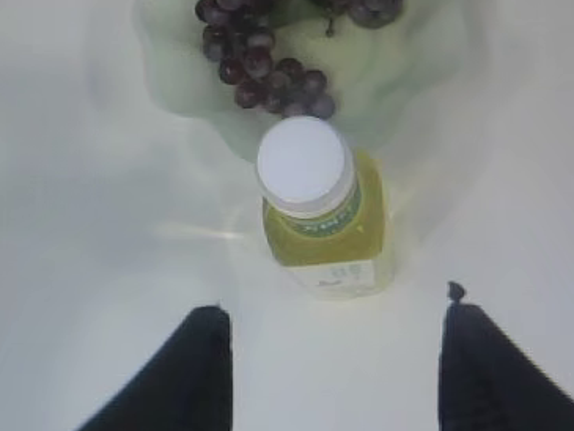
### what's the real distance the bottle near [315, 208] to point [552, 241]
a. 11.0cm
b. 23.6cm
b.

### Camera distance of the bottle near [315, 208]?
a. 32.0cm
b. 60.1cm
a.

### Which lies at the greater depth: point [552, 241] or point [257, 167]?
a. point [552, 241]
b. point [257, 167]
a.

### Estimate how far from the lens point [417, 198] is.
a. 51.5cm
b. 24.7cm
a.

